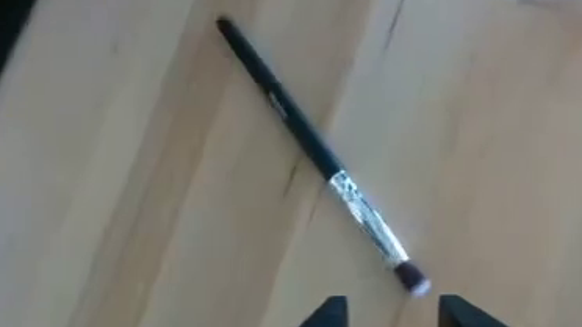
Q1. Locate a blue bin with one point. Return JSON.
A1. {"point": null}

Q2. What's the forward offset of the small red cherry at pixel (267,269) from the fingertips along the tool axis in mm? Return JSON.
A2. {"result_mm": null}

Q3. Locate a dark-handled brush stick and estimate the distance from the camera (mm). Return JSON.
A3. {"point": [324, 161], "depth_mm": 192}

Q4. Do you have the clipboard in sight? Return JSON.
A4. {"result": false}

